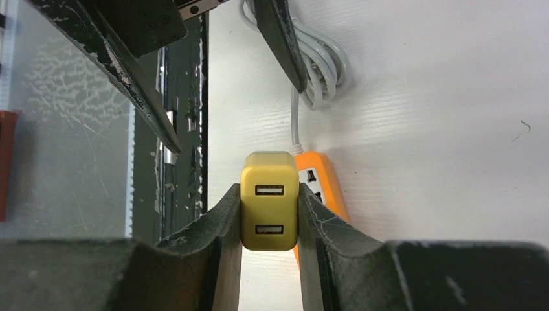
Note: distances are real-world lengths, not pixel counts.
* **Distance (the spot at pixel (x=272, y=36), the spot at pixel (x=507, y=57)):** 8 in.
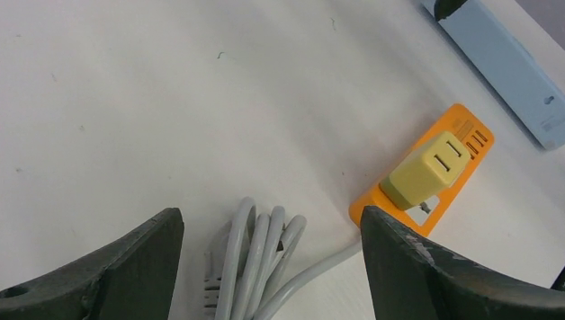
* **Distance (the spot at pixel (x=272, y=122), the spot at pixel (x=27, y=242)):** 7 in.
